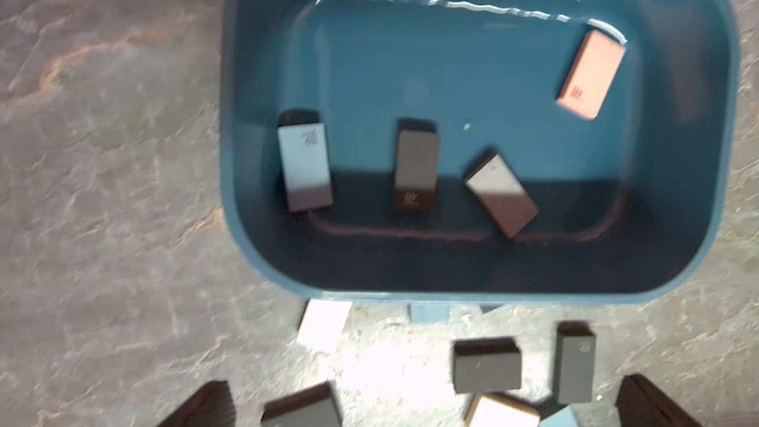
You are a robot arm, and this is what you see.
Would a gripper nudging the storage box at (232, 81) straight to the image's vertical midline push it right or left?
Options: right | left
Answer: right
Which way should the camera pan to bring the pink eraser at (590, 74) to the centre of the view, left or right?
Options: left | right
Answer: right
